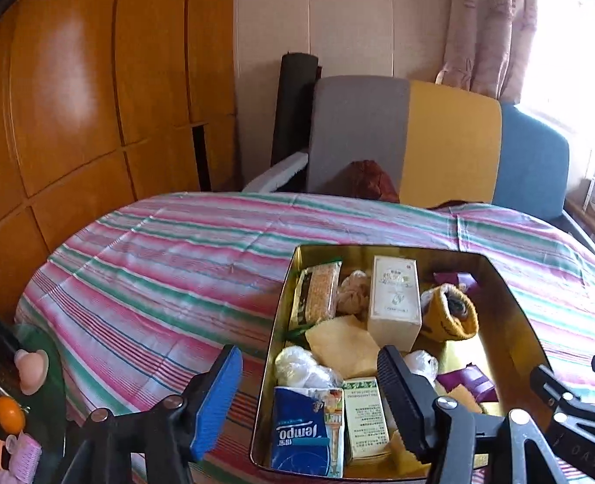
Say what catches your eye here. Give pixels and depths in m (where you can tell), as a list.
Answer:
- yellow sock (450, 311): 0.226 m
- green carton (365, 415): 0.168 m
- glass side table (52, 401)
- blue Tempo tissue pack (304, 428): 0.154 m
- gold tin tray (519, 313): 0.219 m
- white box (394, 298): 0.250 m

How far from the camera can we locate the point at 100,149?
0.64 meters

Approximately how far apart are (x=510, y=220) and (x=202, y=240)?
0.66 meters

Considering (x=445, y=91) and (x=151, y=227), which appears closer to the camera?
(x=151, y=227)

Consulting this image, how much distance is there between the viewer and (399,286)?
0.26 meters

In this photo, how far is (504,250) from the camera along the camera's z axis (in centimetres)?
42.2

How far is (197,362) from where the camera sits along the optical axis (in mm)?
255

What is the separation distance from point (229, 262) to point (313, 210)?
21.6 cm

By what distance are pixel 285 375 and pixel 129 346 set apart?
0.700 feet

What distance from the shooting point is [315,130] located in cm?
102.8

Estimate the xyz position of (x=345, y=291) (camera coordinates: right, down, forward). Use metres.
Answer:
(0.055, 0.057, 0.303)

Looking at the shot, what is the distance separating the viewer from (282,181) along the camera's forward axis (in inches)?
33.96

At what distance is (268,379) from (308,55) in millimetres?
1274

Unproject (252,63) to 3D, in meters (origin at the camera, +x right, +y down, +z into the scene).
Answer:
(-0.246, -0.970, 1.199)

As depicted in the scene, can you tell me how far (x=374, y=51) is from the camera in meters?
0.99

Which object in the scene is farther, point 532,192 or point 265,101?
point 265,101

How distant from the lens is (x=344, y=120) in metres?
0.97

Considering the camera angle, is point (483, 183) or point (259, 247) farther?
point (483, 183)
